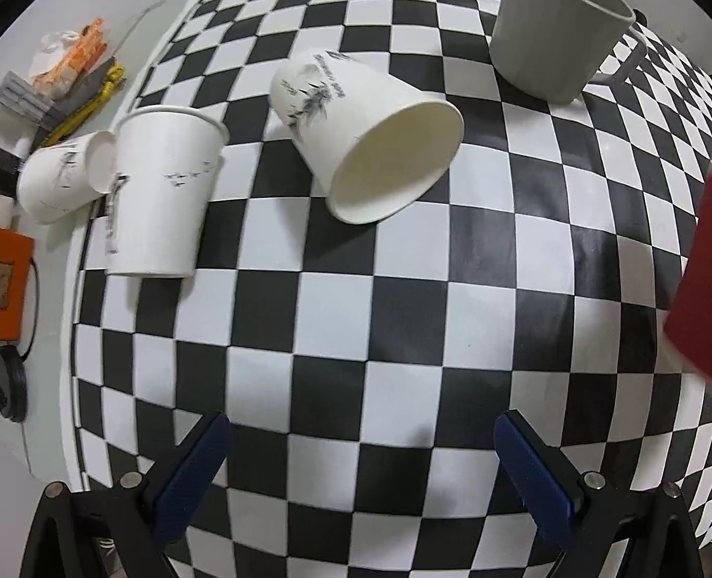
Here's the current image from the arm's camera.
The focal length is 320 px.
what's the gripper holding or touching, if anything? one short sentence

The gripper isn't holding anything; there's only the checkered surface between its fingers.

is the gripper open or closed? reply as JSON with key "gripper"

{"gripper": "open"}

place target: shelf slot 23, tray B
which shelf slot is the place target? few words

slot 23

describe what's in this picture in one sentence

A gripper's two fingers reach over a black and white checkered surface with white paper cups, a grey mug and part of a red object on it, and some clutter off to the left.

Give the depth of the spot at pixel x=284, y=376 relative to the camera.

~16.5 cm

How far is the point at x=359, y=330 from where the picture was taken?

~16.5 cm

